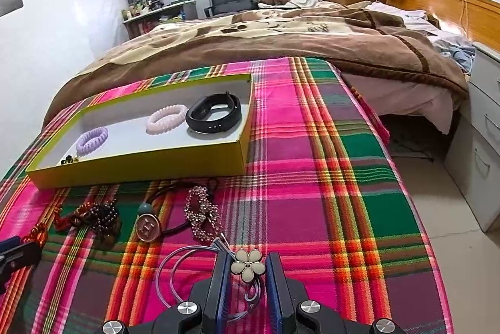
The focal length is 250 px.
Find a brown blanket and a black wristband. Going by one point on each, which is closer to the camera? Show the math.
Brown blanket: pixel (363, 42), depth ≈ 63.4 cm
Black wristband: pixel (195, 116), depth ≈ 25.1 cm
Depths: 25.1 < 63.4
Closer to the camera: black wristband
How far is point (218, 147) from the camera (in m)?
0.18
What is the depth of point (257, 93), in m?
0.30
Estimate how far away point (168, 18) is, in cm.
208.1
